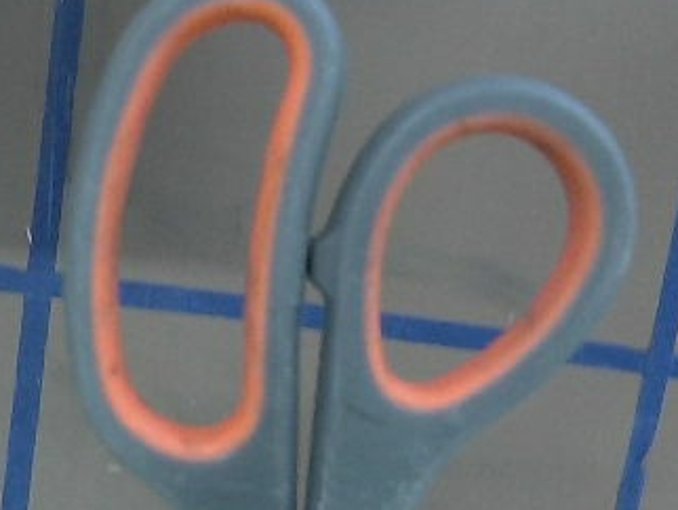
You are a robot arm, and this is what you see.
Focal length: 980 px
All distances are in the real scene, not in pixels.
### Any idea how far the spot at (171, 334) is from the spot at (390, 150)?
Looks like 0.229 m.

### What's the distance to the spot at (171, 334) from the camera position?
Somewhere near 0.356 m.

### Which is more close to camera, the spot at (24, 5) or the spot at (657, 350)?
Closer: the spot at (24, 5)

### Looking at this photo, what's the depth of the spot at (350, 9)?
It's roughly 0.352 m from the lens.

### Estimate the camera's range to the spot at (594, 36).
It's 0.370 m away.

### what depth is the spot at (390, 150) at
0.142 m.

